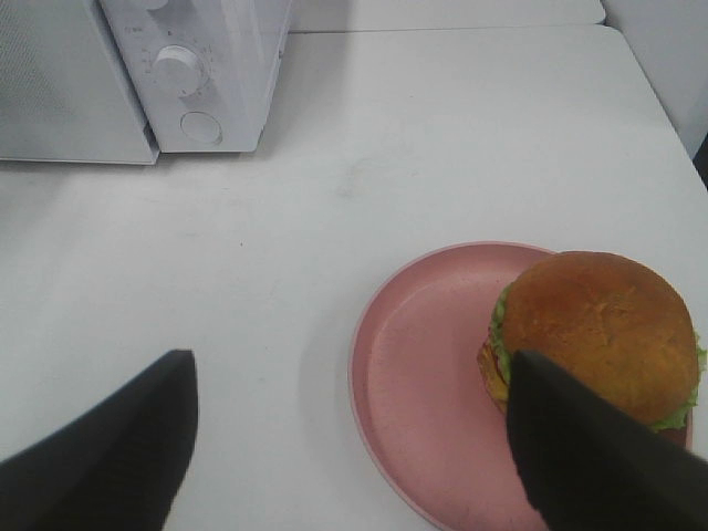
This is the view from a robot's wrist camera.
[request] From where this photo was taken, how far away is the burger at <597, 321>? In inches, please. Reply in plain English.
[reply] The estimated depth of the burger at <597, 321> from the camera is 11.1 inches.
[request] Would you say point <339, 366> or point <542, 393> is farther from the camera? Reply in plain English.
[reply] Measured from the camera, the farther of point <339, 366> and point <542, 393> is point <339, 366>.
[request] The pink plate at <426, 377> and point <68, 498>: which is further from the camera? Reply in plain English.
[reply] Comparing the pink plate at <426, 377> with point <68, 498>, the object at greater depth is the pink plate at <426, 377>.
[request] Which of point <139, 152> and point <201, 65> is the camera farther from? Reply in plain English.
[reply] Comparing how far point <139, 152> and point <201, 65> are from the camera, the farther is point <139, 152>.
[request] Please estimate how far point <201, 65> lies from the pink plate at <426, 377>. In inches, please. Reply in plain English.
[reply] The distance of point <201, 65> from the pink plate at <426, 377> is about 11.9 inches.
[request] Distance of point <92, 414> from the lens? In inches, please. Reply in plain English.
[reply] The z-distance from the camera to point <92, 414> is 3.4 inches.
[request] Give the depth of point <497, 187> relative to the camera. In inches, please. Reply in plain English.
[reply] The camera sees point <497, 187> at a depth of 19.6 inches.
